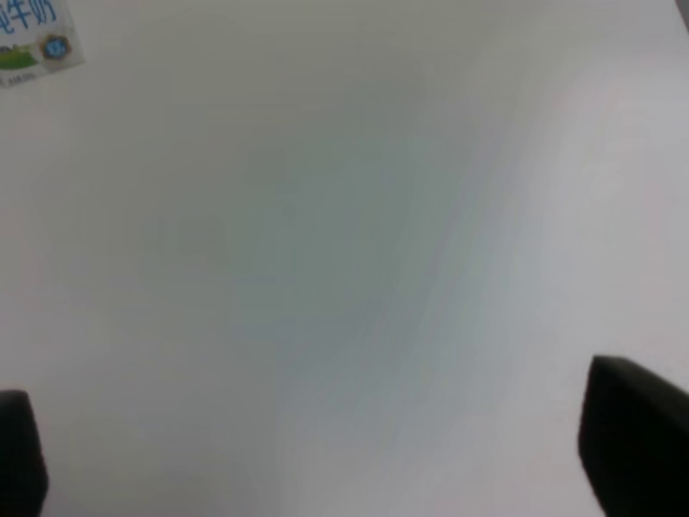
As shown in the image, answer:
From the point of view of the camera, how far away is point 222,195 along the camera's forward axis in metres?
0.45

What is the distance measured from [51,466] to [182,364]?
0.08 metres

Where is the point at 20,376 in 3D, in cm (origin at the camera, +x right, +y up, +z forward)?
(-18.7, -5.9, 37.7)

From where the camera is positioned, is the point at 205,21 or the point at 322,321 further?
the point at 205,21

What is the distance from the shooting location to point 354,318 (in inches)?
15.74

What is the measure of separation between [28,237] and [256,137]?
6.53 inches

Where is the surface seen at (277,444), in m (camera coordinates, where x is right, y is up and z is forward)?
(-0.040, -0.093, 0.358)

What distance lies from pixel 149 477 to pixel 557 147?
1.134 ft

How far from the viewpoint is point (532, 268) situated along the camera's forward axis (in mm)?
420

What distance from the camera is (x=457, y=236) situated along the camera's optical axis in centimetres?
43.3

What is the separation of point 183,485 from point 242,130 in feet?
0.83

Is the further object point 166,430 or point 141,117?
point 141,117

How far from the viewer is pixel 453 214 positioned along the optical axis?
44.3 centimetres

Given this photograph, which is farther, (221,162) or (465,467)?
(221,162)

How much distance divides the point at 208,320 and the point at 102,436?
0.282 feet

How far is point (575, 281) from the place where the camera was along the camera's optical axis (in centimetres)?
41.6

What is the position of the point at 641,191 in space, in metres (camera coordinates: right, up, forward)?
(0.198, 0.055, 0.455)

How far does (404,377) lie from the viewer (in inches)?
14.95

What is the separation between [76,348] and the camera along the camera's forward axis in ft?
1.27

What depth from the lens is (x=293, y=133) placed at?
0.48 metres

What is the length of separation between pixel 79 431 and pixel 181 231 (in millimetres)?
139
